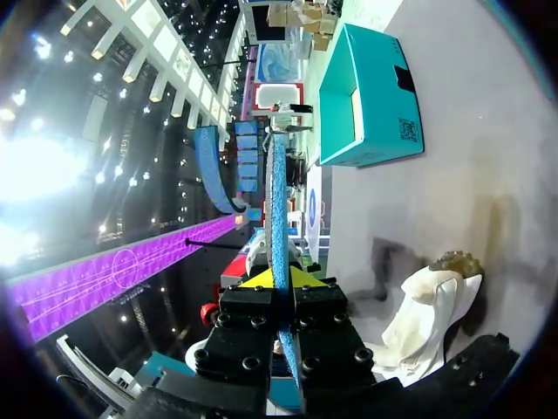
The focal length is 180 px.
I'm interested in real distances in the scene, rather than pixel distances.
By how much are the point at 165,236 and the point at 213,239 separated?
252.9 centimetres

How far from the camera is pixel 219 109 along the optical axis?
7978 millimetres

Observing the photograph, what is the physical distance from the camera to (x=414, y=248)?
0.30 meters

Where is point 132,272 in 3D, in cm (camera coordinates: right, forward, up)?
(-510.9, 438.9, -245.0)

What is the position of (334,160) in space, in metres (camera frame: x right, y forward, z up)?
(0.146, 0.504, 0.116)

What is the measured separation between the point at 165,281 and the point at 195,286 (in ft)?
4.83

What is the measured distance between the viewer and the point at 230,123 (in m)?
8.16

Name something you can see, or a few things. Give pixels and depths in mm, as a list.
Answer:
- insole (278, 226): 95 mm

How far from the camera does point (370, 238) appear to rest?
50.9 cm

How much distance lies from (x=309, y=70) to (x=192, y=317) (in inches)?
440.24

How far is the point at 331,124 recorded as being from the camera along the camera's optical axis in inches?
24.29

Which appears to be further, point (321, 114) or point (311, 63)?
point (311, 63)

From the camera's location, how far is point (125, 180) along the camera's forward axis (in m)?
4.41

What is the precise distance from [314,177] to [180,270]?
7020mm

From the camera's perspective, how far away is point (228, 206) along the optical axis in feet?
26.95

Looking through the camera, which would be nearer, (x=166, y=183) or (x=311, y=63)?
(x=311, y=63)

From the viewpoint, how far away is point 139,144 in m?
4.78

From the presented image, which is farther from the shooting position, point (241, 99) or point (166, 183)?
point (241, 99)
